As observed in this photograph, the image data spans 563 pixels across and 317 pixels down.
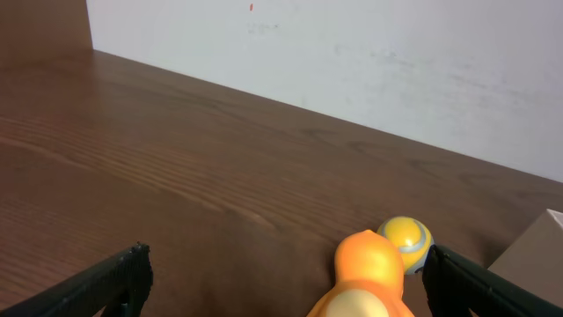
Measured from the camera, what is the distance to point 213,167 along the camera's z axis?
1.280ft

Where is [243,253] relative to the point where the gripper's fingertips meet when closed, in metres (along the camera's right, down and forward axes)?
(-0.040, 0.061, 0.193)

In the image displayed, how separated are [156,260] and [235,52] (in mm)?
450

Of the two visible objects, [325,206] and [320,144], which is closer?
[325,206]

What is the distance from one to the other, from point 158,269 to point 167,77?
1.538ft

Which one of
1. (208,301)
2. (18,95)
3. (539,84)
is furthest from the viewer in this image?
(539,84)

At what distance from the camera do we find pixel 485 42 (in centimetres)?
48.4

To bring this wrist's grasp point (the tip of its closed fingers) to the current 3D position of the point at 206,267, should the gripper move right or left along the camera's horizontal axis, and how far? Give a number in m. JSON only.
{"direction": "left", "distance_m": 0.072}

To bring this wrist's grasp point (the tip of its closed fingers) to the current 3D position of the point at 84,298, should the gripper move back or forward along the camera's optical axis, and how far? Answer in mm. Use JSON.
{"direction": "back", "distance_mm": 27}

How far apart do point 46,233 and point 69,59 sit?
0.481 meters

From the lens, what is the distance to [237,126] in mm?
500

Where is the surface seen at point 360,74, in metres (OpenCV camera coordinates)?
(0.149, -0.166, 0.555)

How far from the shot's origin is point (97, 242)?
26.3cm

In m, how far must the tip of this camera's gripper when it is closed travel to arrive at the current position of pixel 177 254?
0.211

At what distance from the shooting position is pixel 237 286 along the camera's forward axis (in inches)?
10.16

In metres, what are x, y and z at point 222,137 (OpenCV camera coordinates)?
(-0.099, -0.035, 0.459)

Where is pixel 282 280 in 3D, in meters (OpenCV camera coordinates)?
(-0.001, 0.116, 0.273)

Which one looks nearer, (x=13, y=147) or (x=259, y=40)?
(x=13, y=147)

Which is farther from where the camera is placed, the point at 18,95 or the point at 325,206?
the point at 18,95

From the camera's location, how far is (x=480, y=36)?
1.577 feet

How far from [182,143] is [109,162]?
10.0 cm

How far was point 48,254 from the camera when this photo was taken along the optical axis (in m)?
0.245

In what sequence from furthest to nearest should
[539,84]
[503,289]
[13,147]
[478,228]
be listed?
[539,84] → [478,228] → [13,147] → [503,289]

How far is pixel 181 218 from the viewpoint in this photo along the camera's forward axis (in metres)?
0.307

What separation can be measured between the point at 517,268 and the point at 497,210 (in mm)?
197

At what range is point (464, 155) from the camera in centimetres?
59.6

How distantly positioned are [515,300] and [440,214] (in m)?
0.394
